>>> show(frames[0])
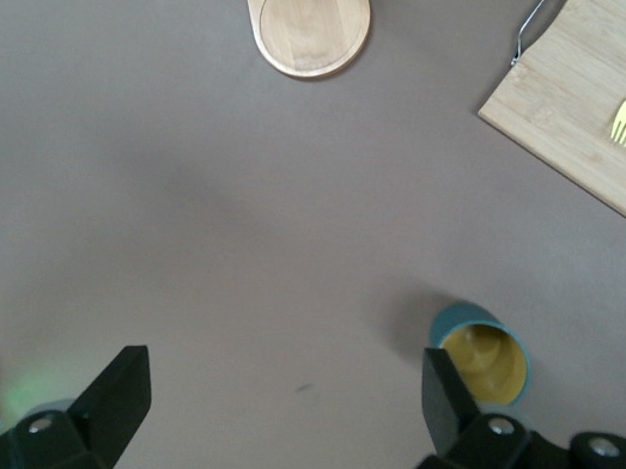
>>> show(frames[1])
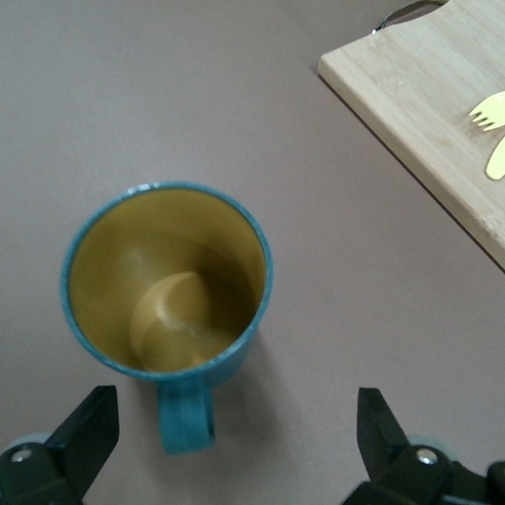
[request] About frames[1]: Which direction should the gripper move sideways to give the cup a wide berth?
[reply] right
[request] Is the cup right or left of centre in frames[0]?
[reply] right
